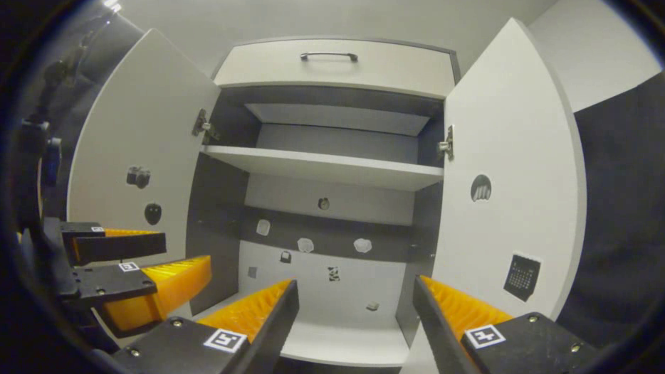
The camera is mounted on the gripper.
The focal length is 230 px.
Input: How far away does the spot at x=443, y=88 sit from the point where this was shot? Report lengths in m.
Output: 0.375m
Input: Of the dark handle and the spot at x=227, y=97, which is a longer way from the camera?
Output: the spot at x=227, y=97
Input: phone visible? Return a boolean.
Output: false
Input: What's the length of the vector from the spot at x=488, y=80 to the spot at x=409, y=256? Report lengths in m.
Output: 0.499m
